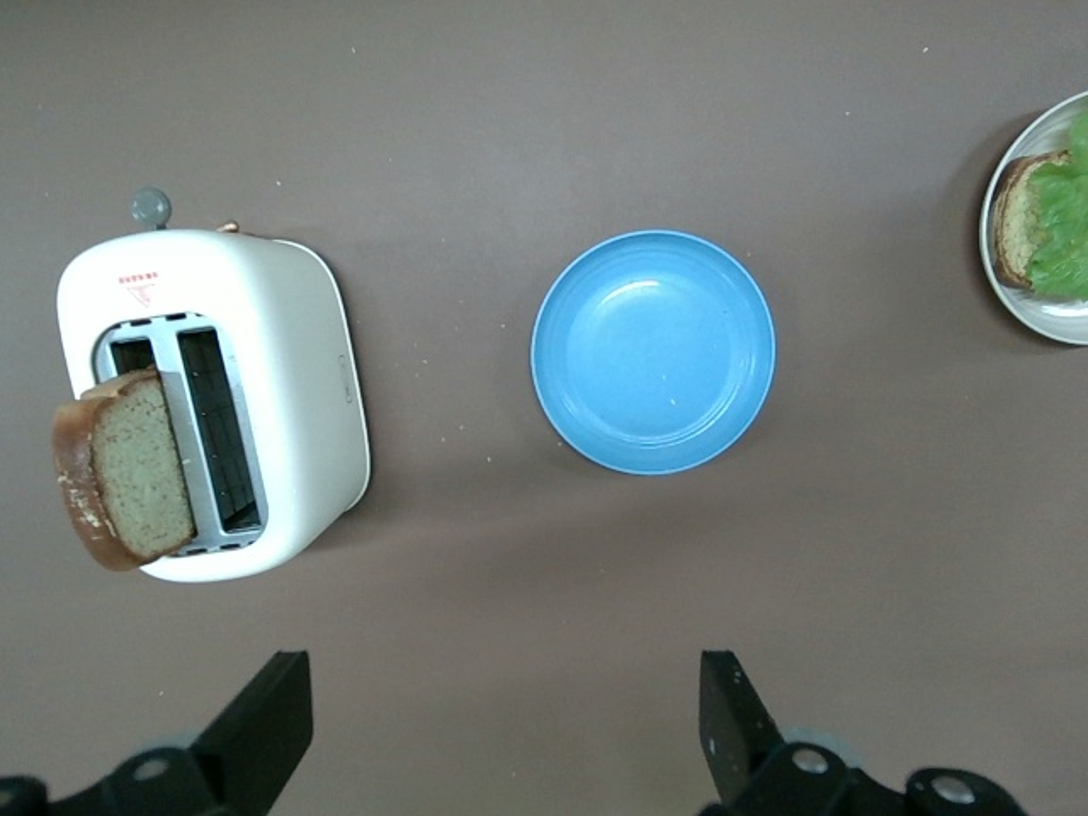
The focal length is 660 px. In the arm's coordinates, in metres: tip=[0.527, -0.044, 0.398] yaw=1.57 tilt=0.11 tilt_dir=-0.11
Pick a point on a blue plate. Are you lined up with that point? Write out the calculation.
Blue plate: at (655, 330)
Where the gripper would land: (542, 398)
Gap right in the image ≈ 0.095 m
Gap up in the image ≈ 0.053 m
Image right, in the arm's axes = (cos(yaw), sin(yaw)) = (cos(1.57), sin(1.57)) = (0.001, 1.000)
Image up, in the arm's axes = (-sin(yaw), cos(yaw)) = (-1.000, 0.001)
Move = gap right × image right + gap up × image up = 0.095 × (0.001, 1.000) + 0.053 × (-1.000, 0.001) = (-0.053, 0.095) m
Goal = tip + move = (0.527, -0.044) + (-0.053, 0.095) = (0.474, 0.051) m
Length of the move = √((-0.053)² + 0.095²) = 0.109 m
Lined up (within 0.02 m)? 0.109 ≥ 0.02, so no
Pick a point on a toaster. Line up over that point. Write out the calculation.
Toaster: at (235, 315)
Where the gripper would land: (542, 398)
Gap right in the image ≈ -0.180 m
Gap up in the image ≈ 0.079 m
Image right, in the arm's axes = (cos(yaw), sin(yaw)) = (cos(1.57), sin(1.57)) = (0.001, 1.000)
Image up, in the arm's axes = (-sin(yaw), cos(yaw)) = (-1.000, 0.001)
Move = gap right × image right + gap up × image up = -0.180 × (0.001, 1.000) + 0.079 × (-1.000, 0.001) = (-0.079, -0.180) m
Goal = tip + move = (0.527, -0.044) + (-0.079, -0.180) = (0.448, -0.224) m
Length of the move = √((-0.079)² + (-0.180)²) = 0.197 m
Already lined up (within 0.02 m)? 0.197 ≥ 0.02, so no
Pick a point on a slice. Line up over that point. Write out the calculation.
Slice: at (114, 449)
Where the gripper would land: (542, 398)
Gap right in the image ≈ -0.226 m
Gap up in the image ≈ 0.010 m (as if seen from straight overhead; perspective puts the point's pixel below the landing spot)
Image right, in the arm's axes = (cos(yaw), sin(yaw)) = (cos(1.57), sin(1.57)) = (0.001, 1.000)
Image up, in the arm's axes = (-sin(yaw), cos(yaw)) = (-1.000, 0.001)
Move = gap right × image right + gap up × image up = -0.226 × (0.001, 1.000) + 0.010 × (-1.000, 0.001) = (-0.010, -0.226) m
Goal = tip + move = (0.527, -0.044) + (-0.010, -0.226) = (0.517, -0.270) m
Length of the move = √((-0.010)² + (-0.226)²) = 0.226 m
Already lined up (within 0.02 m)? 0.226 ≥ 0.02, so no
